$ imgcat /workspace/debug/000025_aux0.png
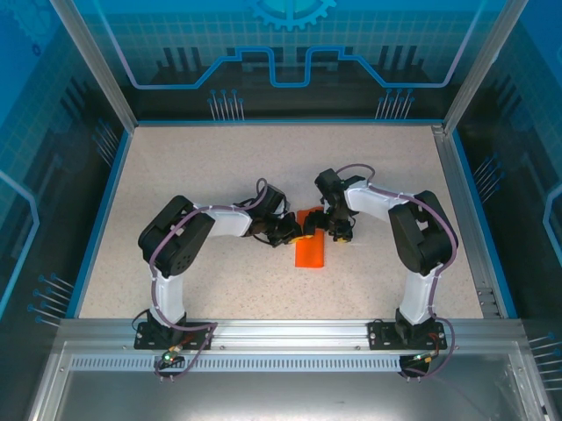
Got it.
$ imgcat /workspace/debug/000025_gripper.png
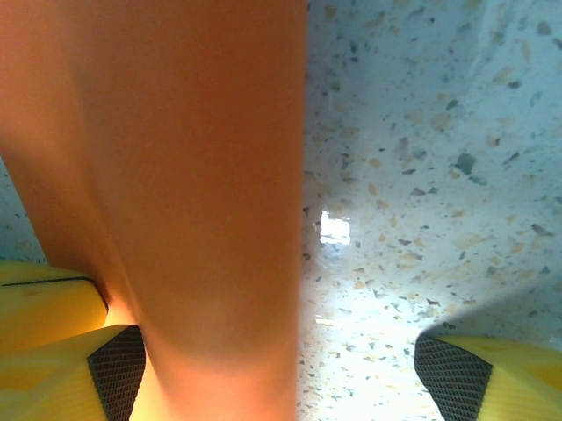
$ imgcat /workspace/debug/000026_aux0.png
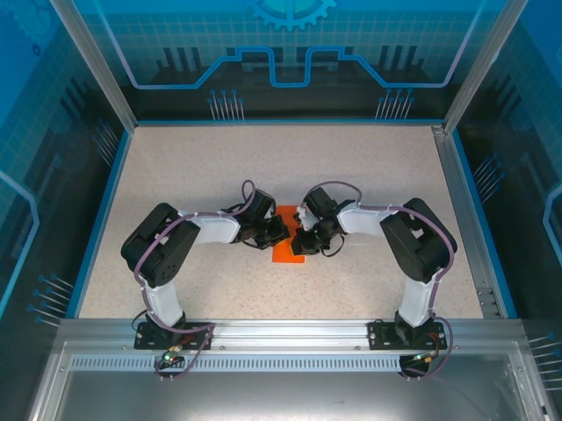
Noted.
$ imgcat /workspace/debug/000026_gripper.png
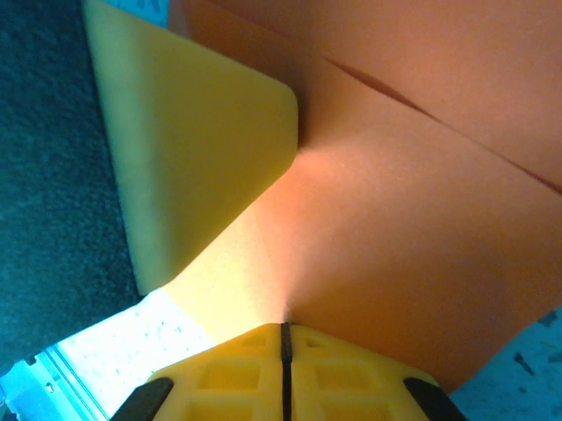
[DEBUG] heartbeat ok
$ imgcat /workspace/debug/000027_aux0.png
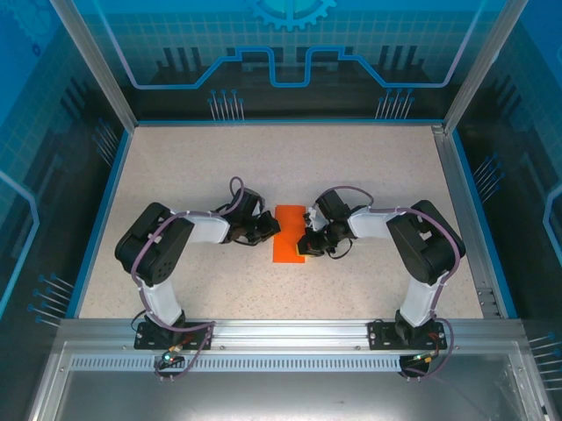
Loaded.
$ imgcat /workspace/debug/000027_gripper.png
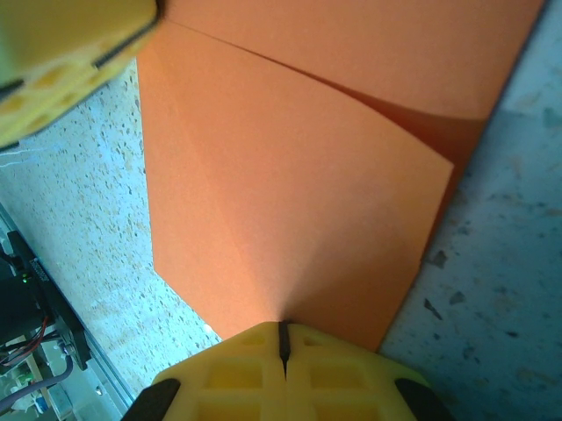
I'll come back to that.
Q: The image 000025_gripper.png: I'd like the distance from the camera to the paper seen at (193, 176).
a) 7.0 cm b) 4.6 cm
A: a
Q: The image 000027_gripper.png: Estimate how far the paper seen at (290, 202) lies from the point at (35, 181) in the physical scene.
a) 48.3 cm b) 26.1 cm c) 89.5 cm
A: b
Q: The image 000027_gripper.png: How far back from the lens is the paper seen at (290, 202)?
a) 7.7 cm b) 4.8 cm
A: a
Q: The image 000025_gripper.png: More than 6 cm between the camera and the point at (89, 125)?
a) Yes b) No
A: a
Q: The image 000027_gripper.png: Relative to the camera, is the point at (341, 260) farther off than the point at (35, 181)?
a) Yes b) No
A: b
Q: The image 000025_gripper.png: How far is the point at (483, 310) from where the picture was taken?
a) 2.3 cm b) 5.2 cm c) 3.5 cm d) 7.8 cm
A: d
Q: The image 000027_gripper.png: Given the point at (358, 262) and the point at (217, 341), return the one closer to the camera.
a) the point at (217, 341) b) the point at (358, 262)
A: b
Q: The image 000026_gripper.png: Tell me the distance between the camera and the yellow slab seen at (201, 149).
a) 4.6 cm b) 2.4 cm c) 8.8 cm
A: a
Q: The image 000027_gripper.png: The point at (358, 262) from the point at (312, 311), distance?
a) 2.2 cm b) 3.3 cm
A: a
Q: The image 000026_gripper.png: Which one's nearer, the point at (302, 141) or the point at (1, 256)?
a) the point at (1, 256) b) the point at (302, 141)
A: a
